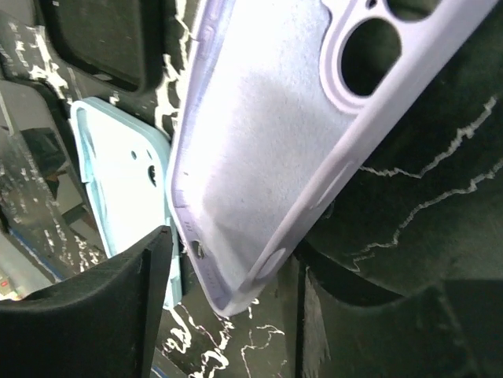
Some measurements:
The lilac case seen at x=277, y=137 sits 5.6 centimetres from the gripper's fingertips.
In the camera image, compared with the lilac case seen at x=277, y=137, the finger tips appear lower.
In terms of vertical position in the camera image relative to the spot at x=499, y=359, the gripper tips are further up.
